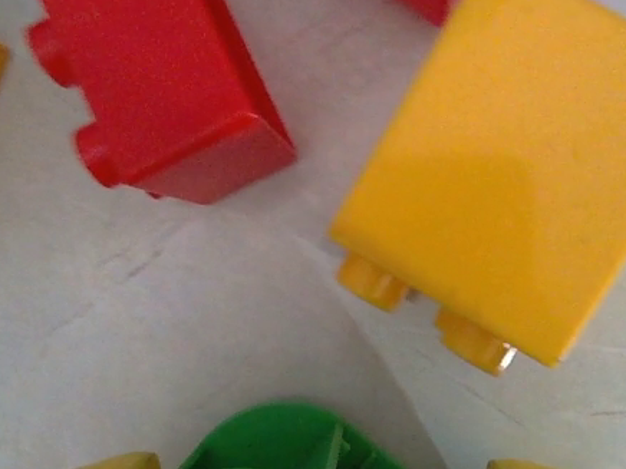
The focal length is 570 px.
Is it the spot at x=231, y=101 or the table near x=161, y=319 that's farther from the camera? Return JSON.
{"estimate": "table near x=161, y=319"}
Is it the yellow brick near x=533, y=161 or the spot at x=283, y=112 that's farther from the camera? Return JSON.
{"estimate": "spot at x=283, y=112"}
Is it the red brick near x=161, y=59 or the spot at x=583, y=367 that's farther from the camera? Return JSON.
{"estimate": "spot at x=583, y=367"}
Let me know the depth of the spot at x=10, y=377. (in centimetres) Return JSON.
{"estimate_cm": 10.7}
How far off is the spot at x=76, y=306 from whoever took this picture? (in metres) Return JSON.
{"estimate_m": 0.106}
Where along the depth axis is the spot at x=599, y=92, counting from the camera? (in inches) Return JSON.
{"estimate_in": 2.5}
